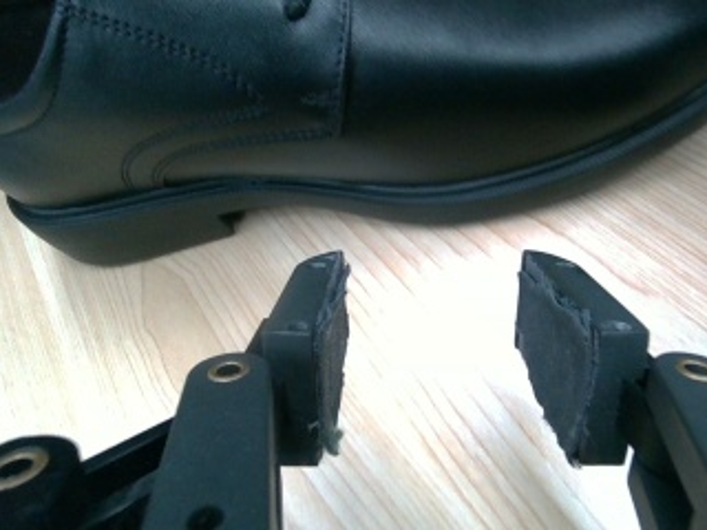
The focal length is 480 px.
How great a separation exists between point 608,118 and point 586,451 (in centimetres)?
11.3

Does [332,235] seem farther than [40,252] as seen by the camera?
No

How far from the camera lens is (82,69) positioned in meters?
0.14

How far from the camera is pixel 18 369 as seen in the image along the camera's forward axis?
0.21m

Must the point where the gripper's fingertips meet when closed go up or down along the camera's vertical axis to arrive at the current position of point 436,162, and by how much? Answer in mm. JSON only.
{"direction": "up", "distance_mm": 40}

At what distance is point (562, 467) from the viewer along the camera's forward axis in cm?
12.7

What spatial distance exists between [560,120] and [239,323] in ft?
0.43

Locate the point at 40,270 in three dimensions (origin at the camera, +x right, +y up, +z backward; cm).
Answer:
(-14.4, -0.3, -23.4)

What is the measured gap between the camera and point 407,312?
0.540 ft

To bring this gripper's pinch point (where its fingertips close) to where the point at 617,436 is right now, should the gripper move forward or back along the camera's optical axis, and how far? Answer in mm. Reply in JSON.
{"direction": "back", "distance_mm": 38}

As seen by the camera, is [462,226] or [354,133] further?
[462,226]

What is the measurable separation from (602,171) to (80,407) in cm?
21.1

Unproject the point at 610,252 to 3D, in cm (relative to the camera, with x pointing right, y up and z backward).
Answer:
(8.4, 0.4, -15.1)

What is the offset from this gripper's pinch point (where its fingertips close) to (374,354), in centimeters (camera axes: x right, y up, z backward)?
(-1.1, -2.4, -5.0)

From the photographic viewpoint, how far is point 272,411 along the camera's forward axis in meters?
0.06

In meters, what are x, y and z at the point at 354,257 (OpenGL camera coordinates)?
(0.001, 0.003, -0.182)

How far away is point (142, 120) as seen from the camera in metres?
0.15

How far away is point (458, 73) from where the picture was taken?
0.14m

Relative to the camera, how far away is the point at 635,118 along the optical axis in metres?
0.15

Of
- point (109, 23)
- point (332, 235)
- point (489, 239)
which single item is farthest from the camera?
point (332, 235)

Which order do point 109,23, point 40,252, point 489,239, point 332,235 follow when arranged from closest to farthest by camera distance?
point 109,23 < point 489,239 < point 332,235 < point 40,252

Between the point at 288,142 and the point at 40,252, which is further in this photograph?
the point at 40,252

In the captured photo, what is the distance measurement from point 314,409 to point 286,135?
0.340 feet

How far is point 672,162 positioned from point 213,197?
16.6 cm

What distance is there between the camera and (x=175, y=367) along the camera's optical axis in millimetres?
184

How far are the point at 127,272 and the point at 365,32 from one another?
0.480 ft

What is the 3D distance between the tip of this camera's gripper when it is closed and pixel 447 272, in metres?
0.06
